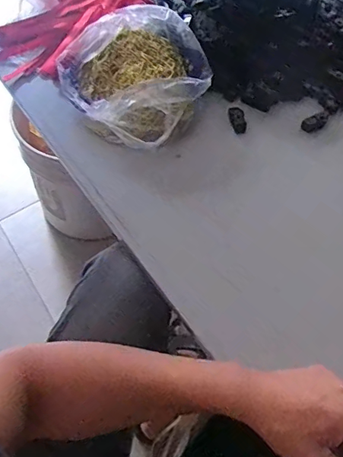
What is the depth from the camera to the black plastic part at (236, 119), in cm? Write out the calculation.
Opposite edges: (233, 106), (241, 134)
Actual size across the line of sight ≈ 4.3 cm
Size in pixels = sqrt((241 - 233)^2 + (134 - 106)^2) = 29 px
Focal length ≈ 470 px
Depth = focal length * actual size / size in pixels = 470 * 4.3 / 29 = 69.7 cm
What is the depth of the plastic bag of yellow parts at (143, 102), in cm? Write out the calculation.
Opposite edges: (84, 122), (195, 36)
Actual size across the line of sight ≈ 20.8 cm
Size in pixels = sqrt((195 - 84)^2 + (122 - 36)^2) = 140 px
Depth = focal length * actual size / size in pixels = 470 * 20.8 / 140 = 69.8 cm
